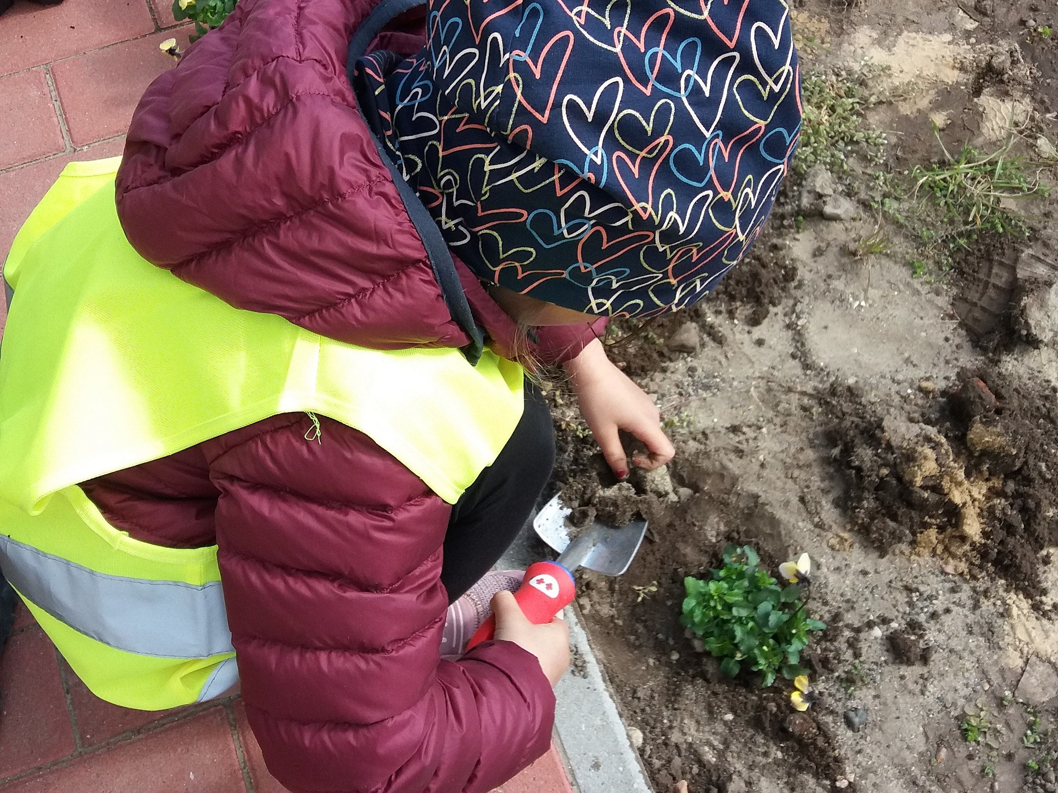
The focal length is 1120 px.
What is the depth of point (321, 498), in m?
0.599
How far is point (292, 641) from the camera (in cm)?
62.8
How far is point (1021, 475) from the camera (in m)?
0.887
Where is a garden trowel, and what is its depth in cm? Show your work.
Pixel: (572, 555)
Endpoints: (467, 646), (644, 521)
Apparent span = √((644 − 467)² + (646 − 521)²) = 217 px
Actual span ≈ 17.0 cm
Distance from the camera = focal length × actual span / apparent span = 1120 × 17.0 / 217 = 87.7 cm
